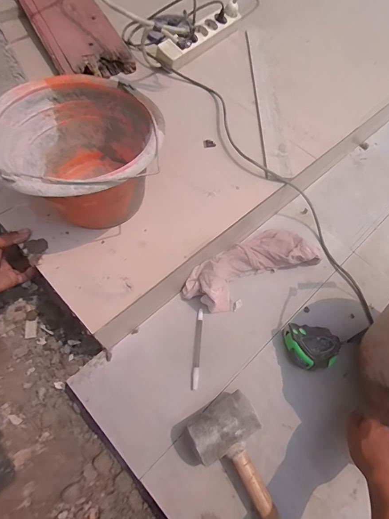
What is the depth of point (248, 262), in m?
0.593
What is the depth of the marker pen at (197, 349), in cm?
57.9
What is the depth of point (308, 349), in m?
0.554
